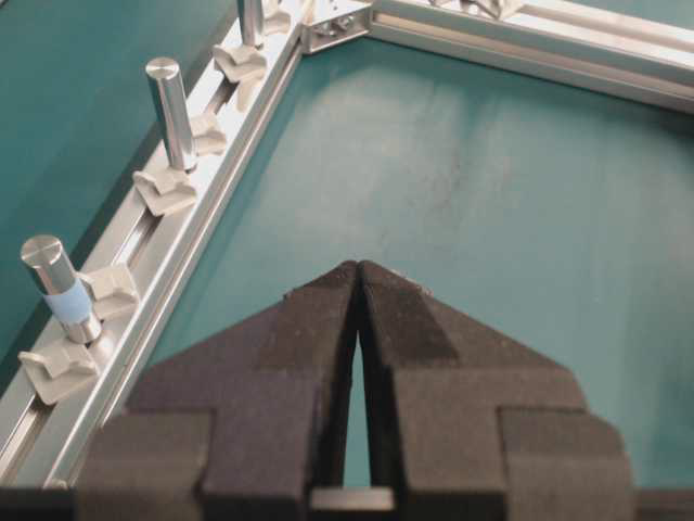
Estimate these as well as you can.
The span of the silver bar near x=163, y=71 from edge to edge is 11 mm.
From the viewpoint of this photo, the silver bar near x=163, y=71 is 243 mm away.
